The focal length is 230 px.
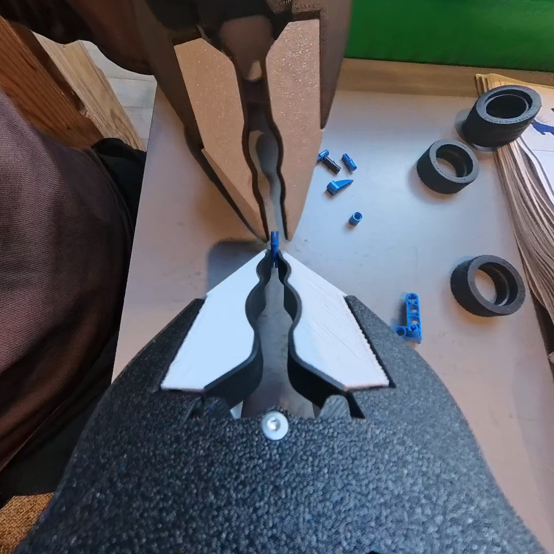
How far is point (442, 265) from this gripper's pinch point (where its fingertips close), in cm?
12.6

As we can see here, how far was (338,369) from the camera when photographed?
0.07m

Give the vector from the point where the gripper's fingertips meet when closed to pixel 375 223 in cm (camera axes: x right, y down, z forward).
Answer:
(7.6, -2.7, 2.5)

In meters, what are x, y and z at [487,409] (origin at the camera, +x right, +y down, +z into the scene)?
(0.134, 0.085, 0.149)

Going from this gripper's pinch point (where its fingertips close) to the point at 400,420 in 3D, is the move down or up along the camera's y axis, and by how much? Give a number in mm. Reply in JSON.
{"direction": "down", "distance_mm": 49}

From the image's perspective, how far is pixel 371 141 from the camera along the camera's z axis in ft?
0.65

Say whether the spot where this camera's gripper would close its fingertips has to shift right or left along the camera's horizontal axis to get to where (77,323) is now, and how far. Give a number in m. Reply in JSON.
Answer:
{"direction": "left", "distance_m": 0.149}

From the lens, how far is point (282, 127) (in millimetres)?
117

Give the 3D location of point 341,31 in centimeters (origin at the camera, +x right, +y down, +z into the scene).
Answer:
(2.8, -10.7, 10.1)

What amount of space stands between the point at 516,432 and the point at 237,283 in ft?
0.65

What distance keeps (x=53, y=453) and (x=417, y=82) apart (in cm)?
44.3

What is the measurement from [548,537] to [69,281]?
33.9cm

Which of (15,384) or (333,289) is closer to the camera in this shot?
(333,289)

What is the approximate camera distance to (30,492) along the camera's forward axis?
168 millimetres

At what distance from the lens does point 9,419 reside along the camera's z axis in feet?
0.50

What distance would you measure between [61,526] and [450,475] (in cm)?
7.3

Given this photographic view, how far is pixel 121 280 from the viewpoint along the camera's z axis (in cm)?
20.9

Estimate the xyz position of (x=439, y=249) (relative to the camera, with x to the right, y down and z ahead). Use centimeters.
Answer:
(12.3, -2.1, 17.7)

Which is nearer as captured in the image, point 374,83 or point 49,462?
point 49,462

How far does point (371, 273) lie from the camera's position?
16.7 cm

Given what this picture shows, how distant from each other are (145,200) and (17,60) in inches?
25.87

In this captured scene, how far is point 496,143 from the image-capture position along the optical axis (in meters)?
0.20

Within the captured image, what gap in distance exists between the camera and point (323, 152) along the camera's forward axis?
0.18 meters

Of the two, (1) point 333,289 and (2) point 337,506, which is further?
(1) point 333,289

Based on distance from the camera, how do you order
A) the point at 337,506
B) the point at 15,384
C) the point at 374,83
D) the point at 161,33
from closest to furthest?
1. the point at 337,506
2. the point at 161,33
3. the point at 15,384
4. the point at 374,83

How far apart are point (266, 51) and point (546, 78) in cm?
32.3

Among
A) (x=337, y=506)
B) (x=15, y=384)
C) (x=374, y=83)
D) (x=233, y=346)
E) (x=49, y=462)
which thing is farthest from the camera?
(x=374, y=83)
